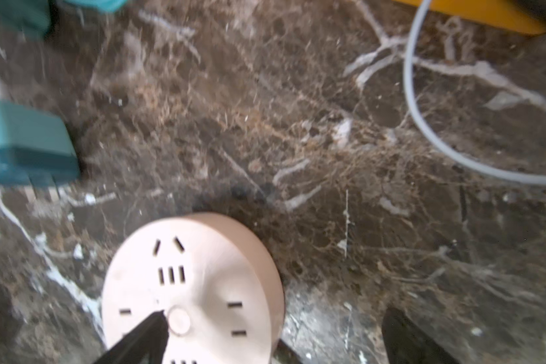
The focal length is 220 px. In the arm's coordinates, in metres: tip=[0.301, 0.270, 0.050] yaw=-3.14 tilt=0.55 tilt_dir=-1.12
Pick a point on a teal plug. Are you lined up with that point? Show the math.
Teal plug: pixel (22, 143)
Spot straight below the gripper: (280, 305)
Offset right in the image ≈ -0.159 m
Offset up in the image ≈ 0.082 m
Image right, in the arm's axes = (cos(yaw), sin(yaw)) = (cos(-3.14), sin(-3.14)) = (-1.000, -0.002)
Image up, in the arm's axes = (-sin(yaw), cos(yaw)) = (0.002, -1.000)
Move = offset right × image right + offset up × image up = -0.159 × (-1.000, -0.002) + 0.082 × (0.002, -1.000) = (0.159, -0.082) m
New position = tip + move = (0.301, 0.270) + (0.159, -0.082) = (0.460, 0.188) m
Length of the move = √(0.159² + (-0.082)²) = 0.179 m
Lined up (within 0.02 m)? 0.179 ≥ 0.02, so no
